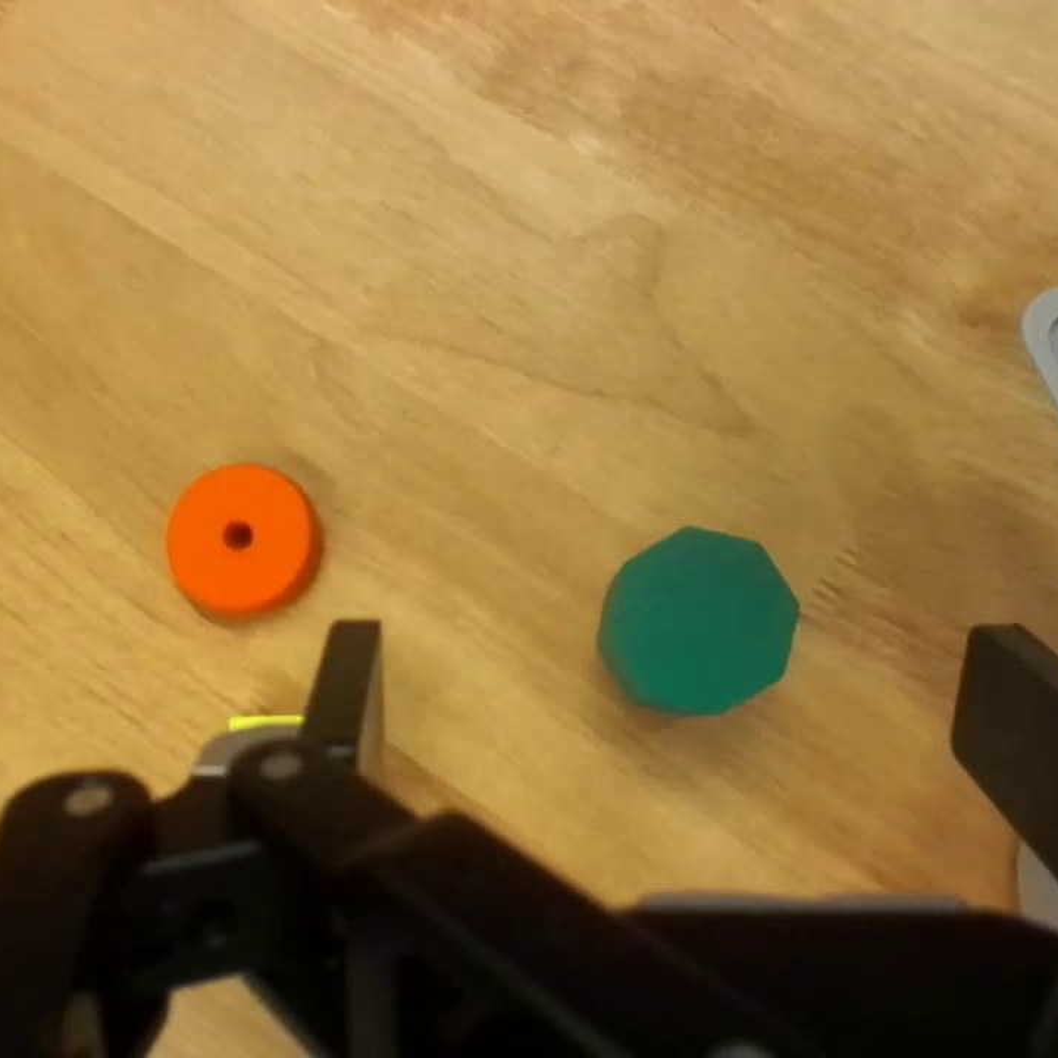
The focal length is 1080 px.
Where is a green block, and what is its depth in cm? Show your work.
Position in the image: (701, 625)
Opposite edges: (649, 547), (744, 702)
Size in the image = sqrt((744 - 649)**2 + (702 - 547)**2) = 182 px
Physical size ~ 3.7 cm
Distance = focal length * physical size / size in the image = 1080 * 3.7 / 182 = 22.0 cm
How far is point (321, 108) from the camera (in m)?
0.288
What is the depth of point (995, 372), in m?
0.266
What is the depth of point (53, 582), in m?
0.272
